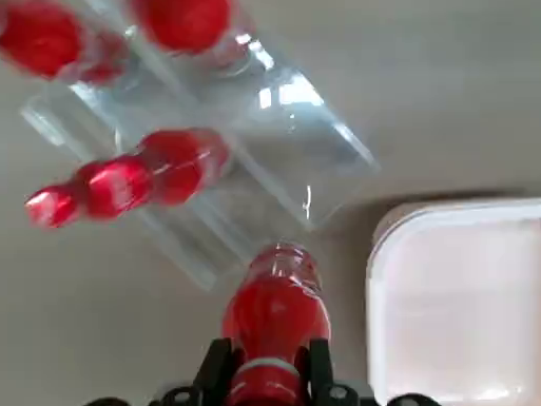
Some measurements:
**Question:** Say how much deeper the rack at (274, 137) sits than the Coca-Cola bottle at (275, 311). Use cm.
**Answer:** 30.0 cm

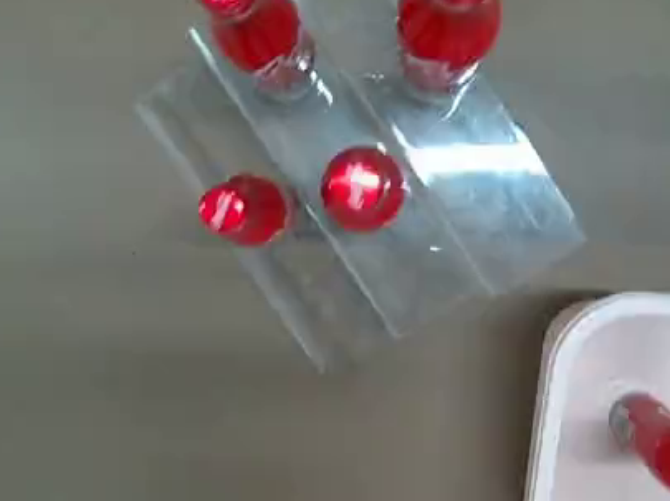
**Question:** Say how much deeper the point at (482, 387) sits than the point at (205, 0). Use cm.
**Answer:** 27.0 cm

